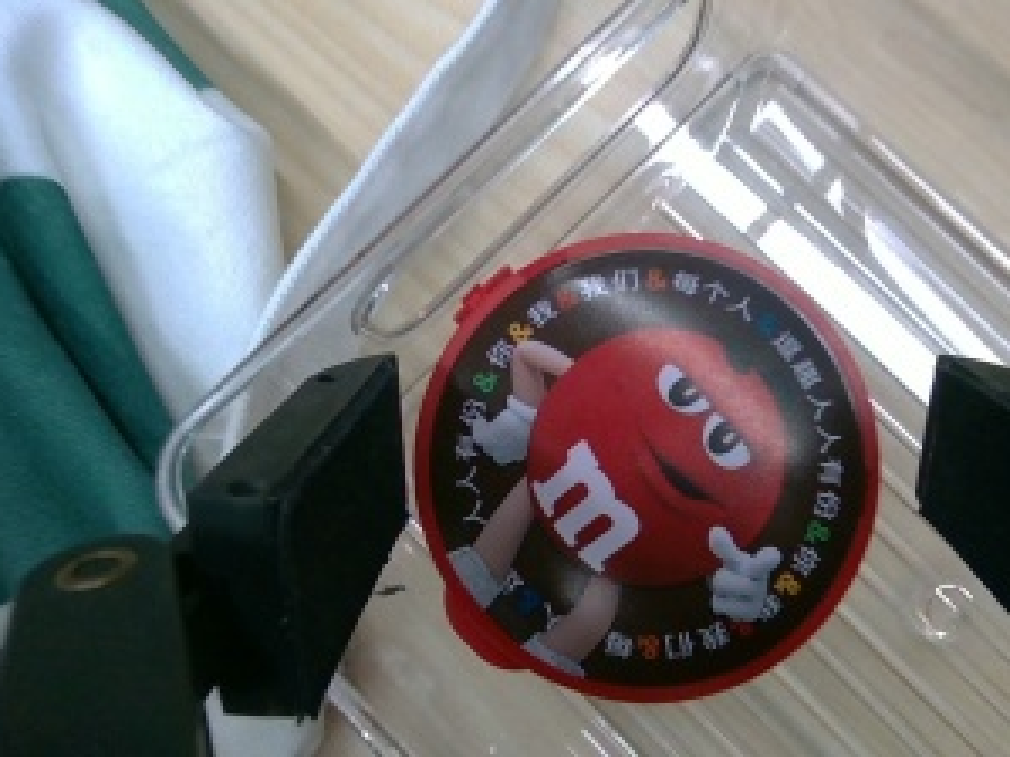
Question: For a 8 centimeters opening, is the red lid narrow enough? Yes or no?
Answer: Yes.

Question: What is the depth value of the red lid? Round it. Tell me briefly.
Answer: 8 centimeters from the camera.

